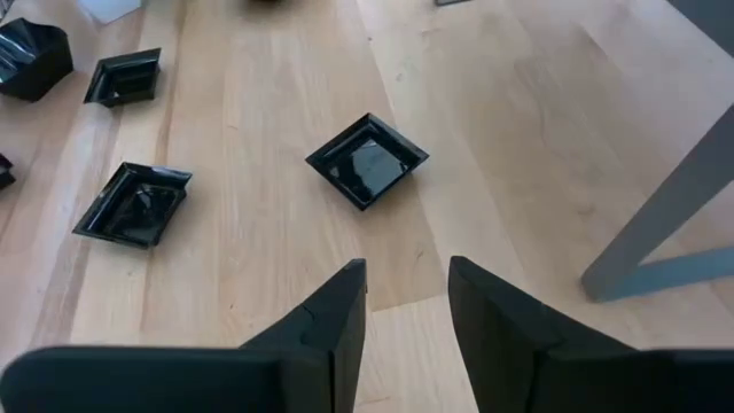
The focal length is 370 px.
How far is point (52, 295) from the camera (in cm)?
24.5
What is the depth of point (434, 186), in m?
0.259
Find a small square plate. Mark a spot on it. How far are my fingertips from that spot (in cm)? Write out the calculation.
Where the fingertips would meet: at (404, 273), depth ≈ 10.9 cm
Small square plate: at (368, 158), depth ≈ 27.2 cm
Ahead = object depth − fingertip depth = 27.2 − 10.9 = 16.3 cm
Right of the fingertips ≈ -1.1 cm
Down from the fingertips ≈ -5.6 cm
Total distance = √(ahead² + right² + down²) = √(16.3² + (-1.1)² + (-5.6)²) = 17.3 cm
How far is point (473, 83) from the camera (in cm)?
30.9
